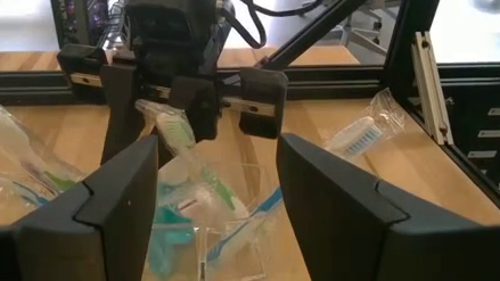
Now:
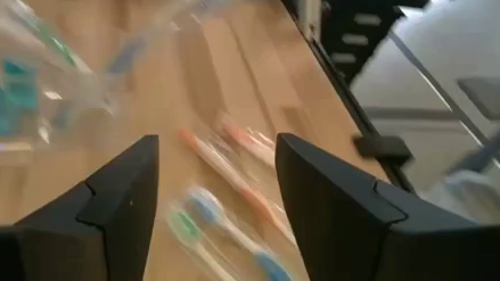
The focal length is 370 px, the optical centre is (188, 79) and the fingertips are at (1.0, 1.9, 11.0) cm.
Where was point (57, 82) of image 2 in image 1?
[215, 223]
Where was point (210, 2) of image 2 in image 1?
[361, 145]
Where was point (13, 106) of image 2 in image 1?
[170, 245]
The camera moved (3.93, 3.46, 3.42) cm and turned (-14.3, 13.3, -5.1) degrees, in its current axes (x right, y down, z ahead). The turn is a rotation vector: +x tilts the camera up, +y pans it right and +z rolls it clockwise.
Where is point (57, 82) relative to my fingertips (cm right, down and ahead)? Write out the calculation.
Same point in image 1: (215, 223)
Lens distortion: small
With the camera's turn undone = (215, 223) rotated by (14.3, -13.3, 5.1) degrees = (121, 123)
Disparity in x = 121 − 57 = 64 px
Pixels from centre = 121 − 188 = -67 px
Depth = (focal length × move right − pixels from centre × move ahead) ÷ disparity = (370 × 3.93 − (-67) × 3.42) ÷ 64 = (1454.1 − (-229.14)) ÷ 64 = 1683.24 ÷ 64 = 26.3 cm
Right of the camera = (x − centre x) × depth ÷ focal length = (57 − 188) × 26.3 ÷ 370 = -9.3 cm
Down from the camera = (y − centre y) × depth ÷ focal length = (82 − 79) × 26.3 ÷ 370 = 0.2 cm
From the fingertips = (right, down, depth) − fingertips = (-9.3, 0.2, 26.3) − (1.0, 1.9, 11.0) = (-10.3, -1.7, 15.3) cm
If I closed now, would that point be between the fingertips? no
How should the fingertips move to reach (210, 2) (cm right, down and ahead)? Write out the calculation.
Same point in image 1: (361, 145)
Lens distortion: small
With the camera's turn undone = (361, 145) rotated by (14.3, -13.3, 5.1) degrees = (261, 60)
Disparity in y = 60 − 2 = 58 px
Pixels from centre = 60 − 79 = -19 px
Depth = (focal length × move down − pixels from centre × move ahead) ÷ disparity = (370 × 3.46 − (-19) × 3.42) ÷ 58 = (1280.2 − (-64.98)) ÷ 58 = 1345.18 ÷ 58 = 23.2 cm
Right of the camera = (x − centre x) × depth ÷ focal length = (210 − 188) × 23.2 ÷ 370 = 1.4 cm
Down from the camera = (y − centre y) × depth ÷ focal length = (2 − 79) × 23.2 ÷ 370 = -4.8 cm
From the fingertips = (right, down, depth) − fingertips = (1.4, -4.8, 23.2) − (1.0, 1.9, 11.0) = (0.4, -6.7, 12.2) cm
If I closed now, would that point be between the fingertips? no
